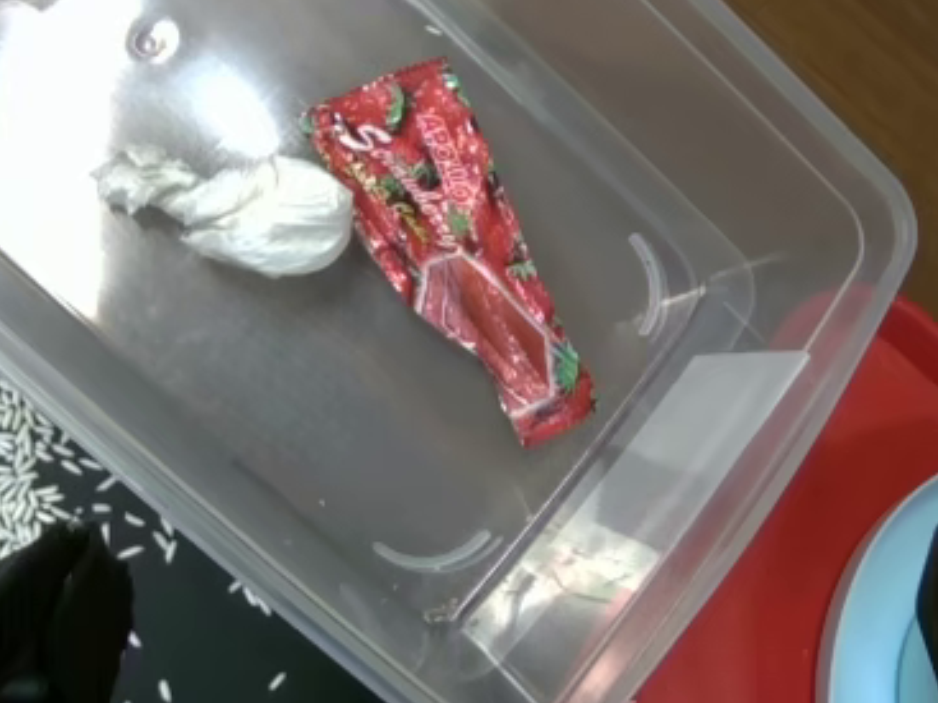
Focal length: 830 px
1. If I tell someone standing where the camera is to look right of the red-and-white wrapper to find the white tissue, is that correct advice?
no
2. Would a small pan to the right move the tub at pixel (778, 144) closer to the edge of the picture?
no
3. If the white tissue swapped spots with whatever lies at the centre of the frame, would the white tissue head right or left?
right
4. Would the tub at pixel (778, 144) appear on the right or left if this photo were shown unmirrored?
right
